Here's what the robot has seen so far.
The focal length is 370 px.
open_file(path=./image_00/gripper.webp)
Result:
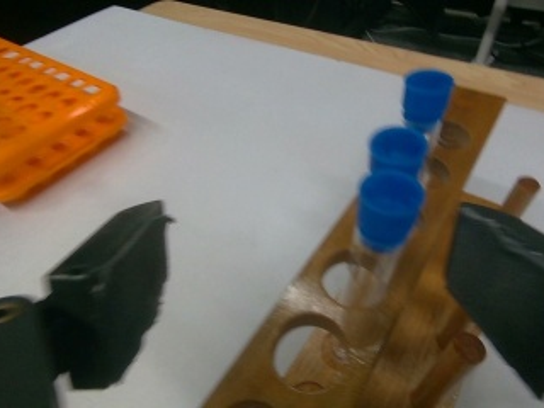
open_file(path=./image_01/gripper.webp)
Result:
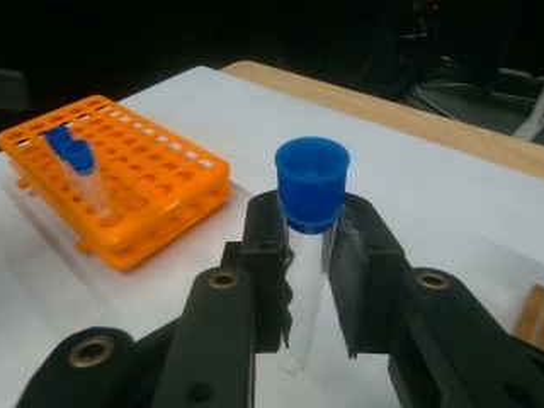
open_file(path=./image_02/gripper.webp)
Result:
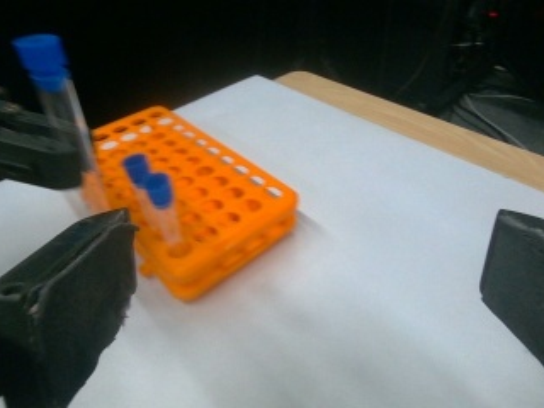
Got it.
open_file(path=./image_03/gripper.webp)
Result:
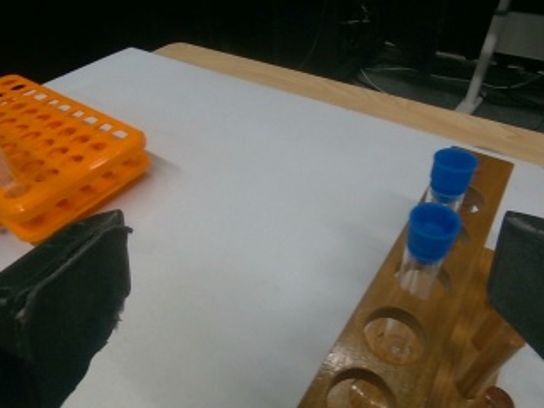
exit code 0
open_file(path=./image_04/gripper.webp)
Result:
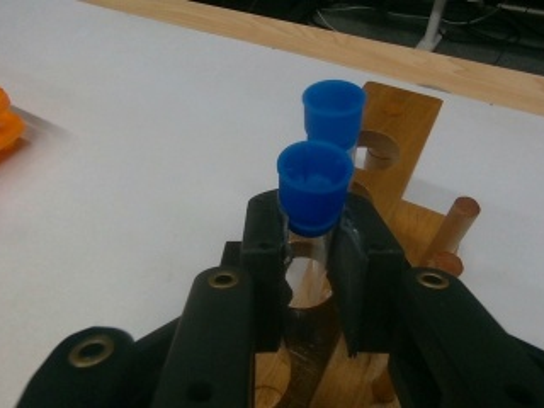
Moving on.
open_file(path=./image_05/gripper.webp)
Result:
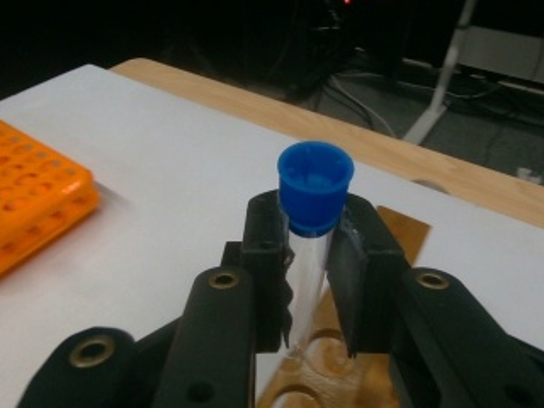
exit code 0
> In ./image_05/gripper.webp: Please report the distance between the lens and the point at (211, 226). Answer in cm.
33.9 cm.
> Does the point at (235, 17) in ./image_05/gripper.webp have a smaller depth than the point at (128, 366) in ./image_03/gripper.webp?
No.
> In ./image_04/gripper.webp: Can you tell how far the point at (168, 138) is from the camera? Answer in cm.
28.2 cm.
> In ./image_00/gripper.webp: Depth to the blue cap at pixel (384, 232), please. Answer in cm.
9.4 cm.
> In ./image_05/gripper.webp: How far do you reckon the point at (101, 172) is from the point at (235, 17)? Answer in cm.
124.2 cm.
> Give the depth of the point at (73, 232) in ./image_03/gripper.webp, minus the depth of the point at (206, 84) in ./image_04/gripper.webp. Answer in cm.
-25.4 cm.
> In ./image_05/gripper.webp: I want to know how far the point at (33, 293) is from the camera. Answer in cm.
28.8 cm.
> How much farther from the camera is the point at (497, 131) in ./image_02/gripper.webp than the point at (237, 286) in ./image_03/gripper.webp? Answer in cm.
127.9 cm.
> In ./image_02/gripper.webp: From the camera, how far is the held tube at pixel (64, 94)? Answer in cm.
15.8 cm.
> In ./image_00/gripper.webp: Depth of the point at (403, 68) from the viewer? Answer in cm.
41.5 cm.
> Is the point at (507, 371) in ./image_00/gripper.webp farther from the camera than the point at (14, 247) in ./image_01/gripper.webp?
No.
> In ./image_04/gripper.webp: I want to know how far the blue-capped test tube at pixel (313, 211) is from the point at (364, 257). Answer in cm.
1.4 cm.
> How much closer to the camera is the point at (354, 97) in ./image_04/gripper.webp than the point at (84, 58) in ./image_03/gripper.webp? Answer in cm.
111.0 cm.
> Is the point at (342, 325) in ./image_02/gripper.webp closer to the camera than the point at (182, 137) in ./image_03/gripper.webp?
Yes.
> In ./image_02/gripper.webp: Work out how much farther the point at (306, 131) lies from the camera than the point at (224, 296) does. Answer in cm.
17.7 cm.
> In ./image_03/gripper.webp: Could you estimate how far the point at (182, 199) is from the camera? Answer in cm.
32.5 cm.
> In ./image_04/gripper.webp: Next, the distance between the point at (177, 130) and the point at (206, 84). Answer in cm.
6.5 cm.
